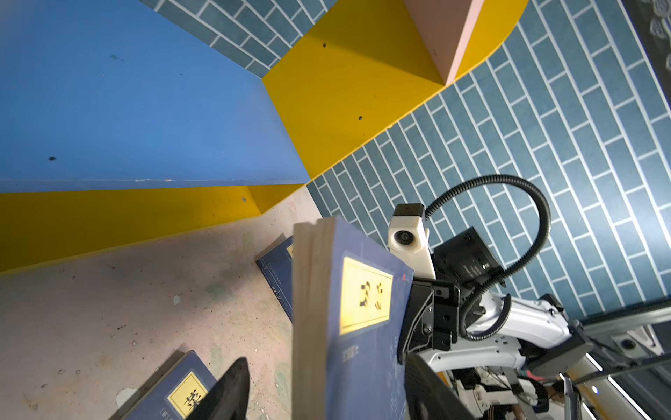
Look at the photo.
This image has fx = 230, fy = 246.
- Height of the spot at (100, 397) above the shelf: 0cm
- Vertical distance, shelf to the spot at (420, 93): 36cm
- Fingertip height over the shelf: 25cm
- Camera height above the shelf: 31cm
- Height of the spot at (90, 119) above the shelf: 14cm
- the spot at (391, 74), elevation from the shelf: 34cm
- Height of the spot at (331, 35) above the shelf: 29cm
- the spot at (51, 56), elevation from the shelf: 15cm
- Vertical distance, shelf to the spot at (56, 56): 14cm
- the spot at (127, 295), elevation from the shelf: 0cm
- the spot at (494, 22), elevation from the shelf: 47cm
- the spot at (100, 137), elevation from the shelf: 14cm
